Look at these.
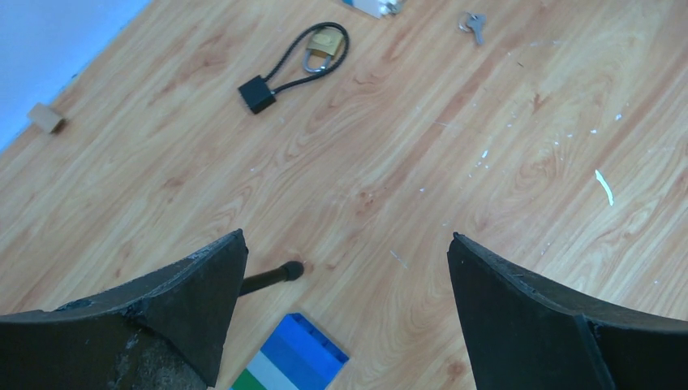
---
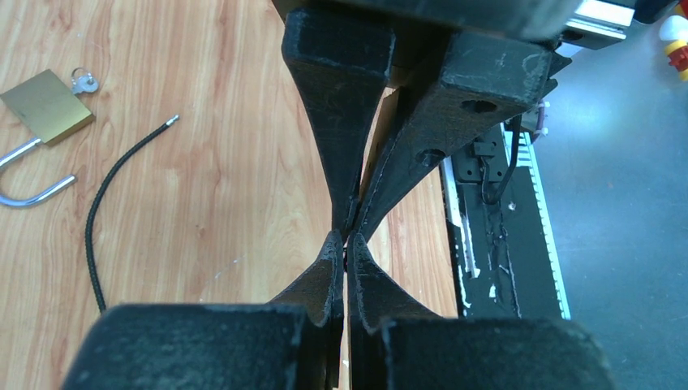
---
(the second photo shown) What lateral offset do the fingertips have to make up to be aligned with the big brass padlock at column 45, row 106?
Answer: 296 mm to the left
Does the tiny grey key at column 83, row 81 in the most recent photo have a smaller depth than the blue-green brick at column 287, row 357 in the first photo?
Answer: no
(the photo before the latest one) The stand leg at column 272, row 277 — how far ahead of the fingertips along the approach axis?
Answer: 55 mm
